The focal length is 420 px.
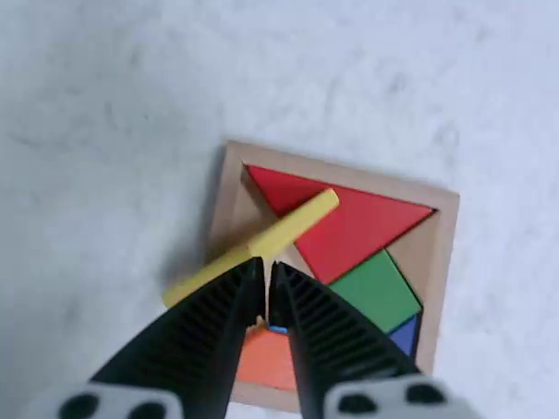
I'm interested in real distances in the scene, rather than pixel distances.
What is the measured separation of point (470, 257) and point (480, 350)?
0.156 ft

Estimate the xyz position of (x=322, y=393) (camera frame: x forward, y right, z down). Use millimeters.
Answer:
(78, 8, 34)

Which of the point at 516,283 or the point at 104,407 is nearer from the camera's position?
the point at 104,407

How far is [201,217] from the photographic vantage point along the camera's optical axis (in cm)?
20.5

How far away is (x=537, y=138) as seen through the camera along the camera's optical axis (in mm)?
216

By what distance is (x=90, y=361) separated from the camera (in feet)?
0.657

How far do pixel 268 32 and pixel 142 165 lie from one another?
0.298 feet

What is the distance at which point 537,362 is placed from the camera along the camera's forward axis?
0.212 meters

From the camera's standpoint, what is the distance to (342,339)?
0.301ft

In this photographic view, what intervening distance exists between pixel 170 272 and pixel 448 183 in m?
0.147

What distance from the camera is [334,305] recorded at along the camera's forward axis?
0.341 feet

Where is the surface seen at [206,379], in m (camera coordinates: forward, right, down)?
(0.081, -0.014, 0.033)

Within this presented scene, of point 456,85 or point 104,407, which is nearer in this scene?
point 104,407

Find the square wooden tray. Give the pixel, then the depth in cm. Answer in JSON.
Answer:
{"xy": [226, 194], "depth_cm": 20.4}

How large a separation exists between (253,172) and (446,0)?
0.135 meters

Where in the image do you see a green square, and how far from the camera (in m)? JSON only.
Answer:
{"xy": [377, 293], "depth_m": 0.198}

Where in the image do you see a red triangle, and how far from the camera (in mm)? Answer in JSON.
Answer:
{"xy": [354, 223], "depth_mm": 201}

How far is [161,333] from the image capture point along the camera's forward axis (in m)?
0.093

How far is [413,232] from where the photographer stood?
0.202 metres

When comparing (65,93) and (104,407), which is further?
(65,93)
